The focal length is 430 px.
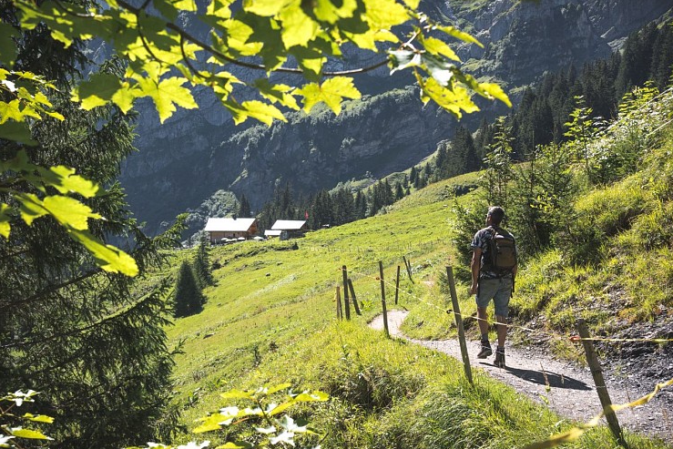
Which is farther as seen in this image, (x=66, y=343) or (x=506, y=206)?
(x=506, y=206)

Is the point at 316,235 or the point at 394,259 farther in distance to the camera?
the point at 316,235

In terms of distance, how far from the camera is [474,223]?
1259cm

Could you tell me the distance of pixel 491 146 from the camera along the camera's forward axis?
1247 cm

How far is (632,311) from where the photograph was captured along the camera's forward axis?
6.85 metres

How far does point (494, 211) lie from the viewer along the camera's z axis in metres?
7.33

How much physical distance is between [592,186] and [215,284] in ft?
181

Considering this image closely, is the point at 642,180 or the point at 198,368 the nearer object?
the point at 642,180

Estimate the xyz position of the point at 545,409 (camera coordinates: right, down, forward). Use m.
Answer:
(2.57, 2.27, 5.32)

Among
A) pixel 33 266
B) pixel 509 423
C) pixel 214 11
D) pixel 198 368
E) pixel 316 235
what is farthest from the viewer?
pixel 316 235

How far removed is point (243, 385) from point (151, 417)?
140 inches

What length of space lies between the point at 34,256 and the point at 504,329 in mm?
7617

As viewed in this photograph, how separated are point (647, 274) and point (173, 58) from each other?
8.30m

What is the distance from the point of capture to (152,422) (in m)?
7.47

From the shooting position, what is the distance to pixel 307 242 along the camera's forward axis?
68.9 meters

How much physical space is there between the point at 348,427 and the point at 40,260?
5306mm

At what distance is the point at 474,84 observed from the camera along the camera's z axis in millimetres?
1313

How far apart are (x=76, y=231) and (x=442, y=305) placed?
43.0 feet

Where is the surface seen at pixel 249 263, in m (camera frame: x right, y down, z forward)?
(-13.04, 5.85, 64.67)

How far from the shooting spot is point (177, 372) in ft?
71.6

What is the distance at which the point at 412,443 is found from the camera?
5.62 meters

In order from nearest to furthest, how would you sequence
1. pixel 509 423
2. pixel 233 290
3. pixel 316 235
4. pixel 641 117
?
pixel 509 423 → pixel 641 117 → pixel 233 290 → pixel 316 235

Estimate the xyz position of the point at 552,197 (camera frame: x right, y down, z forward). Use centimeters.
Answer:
(499, -63, 999)
